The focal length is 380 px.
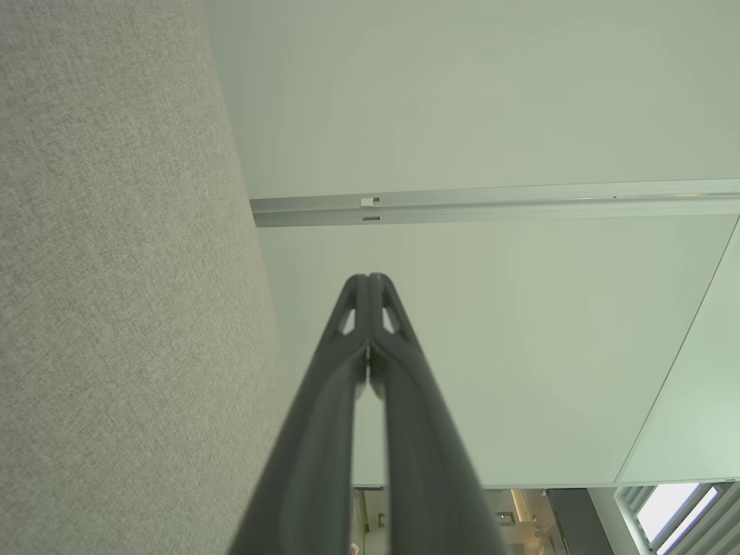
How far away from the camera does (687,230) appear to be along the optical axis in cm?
70.6

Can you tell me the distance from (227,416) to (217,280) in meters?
0.118

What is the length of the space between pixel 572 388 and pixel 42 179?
1.091 meters

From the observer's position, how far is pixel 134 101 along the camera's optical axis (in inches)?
8.18

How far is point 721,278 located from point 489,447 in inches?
27.32

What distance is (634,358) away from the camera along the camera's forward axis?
34.87 inches

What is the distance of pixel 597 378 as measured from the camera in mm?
933

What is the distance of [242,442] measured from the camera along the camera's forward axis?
1.163 feet

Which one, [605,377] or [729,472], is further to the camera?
[729,472]

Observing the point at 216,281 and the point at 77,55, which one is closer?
the point at 77,55

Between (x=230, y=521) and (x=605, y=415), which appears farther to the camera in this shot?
(x=605, y=415)

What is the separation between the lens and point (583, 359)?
2.971 ft

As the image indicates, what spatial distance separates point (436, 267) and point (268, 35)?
0.531 m

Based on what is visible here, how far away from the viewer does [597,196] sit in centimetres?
68.5

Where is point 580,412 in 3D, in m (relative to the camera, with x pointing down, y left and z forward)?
(0.355, -0.553, 0.998)

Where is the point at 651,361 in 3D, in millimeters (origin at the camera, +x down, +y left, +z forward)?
(197, -664, 887)

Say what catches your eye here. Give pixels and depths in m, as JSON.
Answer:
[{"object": "metal rail", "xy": [556, 200], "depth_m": 0.695}, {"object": "desk", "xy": [55, 270], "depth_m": 0.158}, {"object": "pale wall", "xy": [480, 93], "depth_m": 0.612}]

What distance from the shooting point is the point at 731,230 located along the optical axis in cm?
70.3
